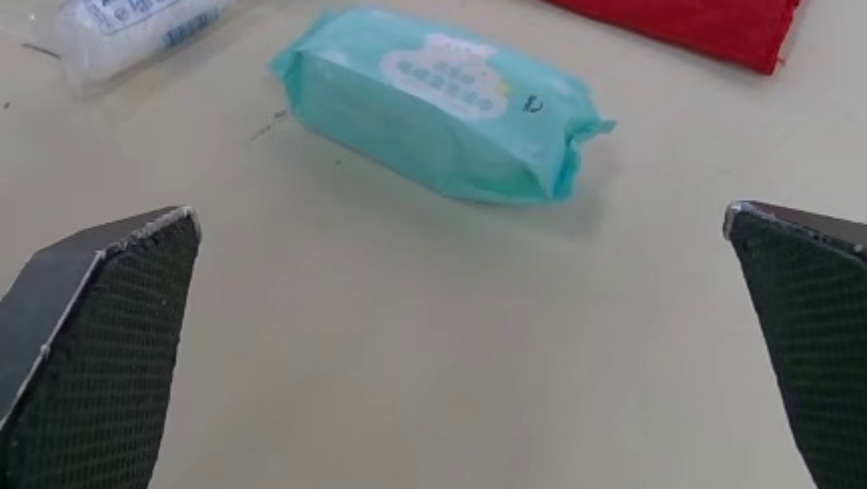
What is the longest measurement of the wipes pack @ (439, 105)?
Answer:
About 9.4 centimeters
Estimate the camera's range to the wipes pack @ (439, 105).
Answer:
About 22.9 centimeters
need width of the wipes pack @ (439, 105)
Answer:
About 5.0 centimeters
